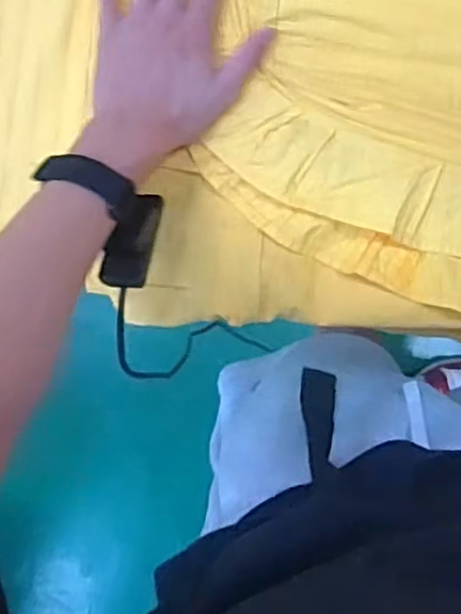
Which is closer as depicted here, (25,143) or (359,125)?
(359,125)

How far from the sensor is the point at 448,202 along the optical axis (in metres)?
0.489

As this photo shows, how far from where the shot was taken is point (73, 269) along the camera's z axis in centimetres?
43.1

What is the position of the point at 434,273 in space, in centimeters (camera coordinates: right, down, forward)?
(14.9, -2.6, 49.3)

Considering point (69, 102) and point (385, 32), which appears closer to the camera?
point (385, 32)

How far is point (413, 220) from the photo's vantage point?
1.610 feet

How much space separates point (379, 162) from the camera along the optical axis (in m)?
0.500

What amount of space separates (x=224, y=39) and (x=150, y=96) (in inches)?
3.33

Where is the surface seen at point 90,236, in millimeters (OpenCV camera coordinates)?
(-87, -47, 441)

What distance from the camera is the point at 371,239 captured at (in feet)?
1.673

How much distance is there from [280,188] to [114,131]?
12.7cm

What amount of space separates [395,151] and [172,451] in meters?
0.393

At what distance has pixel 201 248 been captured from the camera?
52.7cm

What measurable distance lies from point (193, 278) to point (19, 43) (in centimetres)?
23.6

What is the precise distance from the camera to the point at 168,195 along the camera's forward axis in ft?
1.741

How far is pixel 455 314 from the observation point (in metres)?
0.484

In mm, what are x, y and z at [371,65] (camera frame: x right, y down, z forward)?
(107, -184, 495)

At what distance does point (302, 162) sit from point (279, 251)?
0.069 meters

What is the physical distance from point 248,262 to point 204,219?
0.156 ft

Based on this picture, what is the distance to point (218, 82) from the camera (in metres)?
0.495
